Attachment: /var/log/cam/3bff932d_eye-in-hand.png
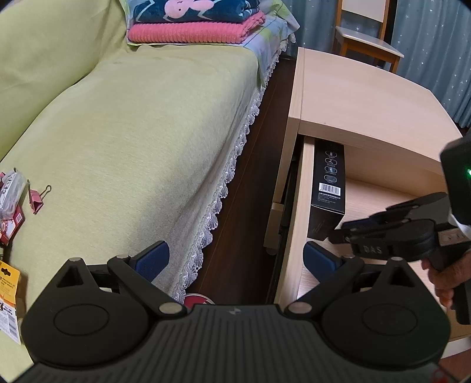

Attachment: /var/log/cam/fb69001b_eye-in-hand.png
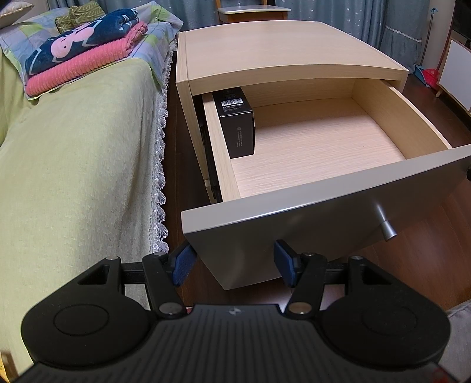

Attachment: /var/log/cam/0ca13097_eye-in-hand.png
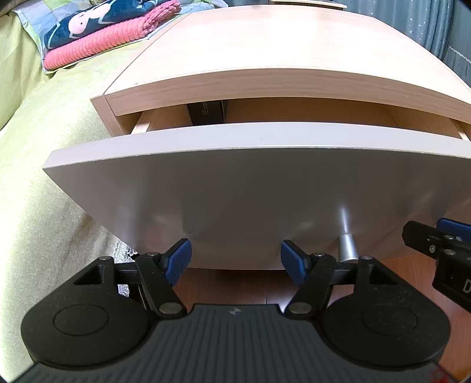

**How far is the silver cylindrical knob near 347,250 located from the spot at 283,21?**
25.5 centimetres

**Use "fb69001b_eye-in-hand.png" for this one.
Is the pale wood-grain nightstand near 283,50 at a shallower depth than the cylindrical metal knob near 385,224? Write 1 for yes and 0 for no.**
0

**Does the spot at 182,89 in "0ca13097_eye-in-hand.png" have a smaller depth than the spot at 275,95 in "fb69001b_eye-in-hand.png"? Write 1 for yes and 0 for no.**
1

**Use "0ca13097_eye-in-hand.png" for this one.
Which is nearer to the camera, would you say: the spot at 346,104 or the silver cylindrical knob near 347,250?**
the silver cylindrical knob near 347,250

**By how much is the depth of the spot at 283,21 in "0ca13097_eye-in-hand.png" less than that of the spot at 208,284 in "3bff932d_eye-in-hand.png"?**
37.0 centimetres

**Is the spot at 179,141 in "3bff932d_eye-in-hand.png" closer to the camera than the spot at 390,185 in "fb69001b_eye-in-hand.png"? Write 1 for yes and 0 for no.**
0

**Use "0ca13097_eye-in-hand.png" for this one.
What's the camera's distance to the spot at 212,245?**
15.6 centimetres

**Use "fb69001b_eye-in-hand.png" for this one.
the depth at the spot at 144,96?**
54.4 centimetres

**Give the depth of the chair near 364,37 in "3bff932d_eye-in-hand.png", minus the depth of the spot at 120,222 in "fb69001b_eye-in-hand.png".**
57.8 centimetres

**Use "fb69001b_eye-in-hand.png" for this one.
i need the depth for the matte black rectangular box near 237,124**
27.6 centimetres

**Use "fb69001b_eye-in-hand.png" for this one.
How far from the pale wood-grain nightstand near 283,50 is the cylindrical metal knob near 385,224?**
27.9 centimetres

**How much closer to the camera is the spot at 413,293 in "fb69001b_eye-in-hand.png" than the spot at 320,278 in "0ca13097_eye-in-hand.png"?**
2.4 centimetres

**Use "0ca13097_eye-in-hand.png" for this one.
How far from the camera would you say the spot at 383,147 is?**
7.2 centimetres

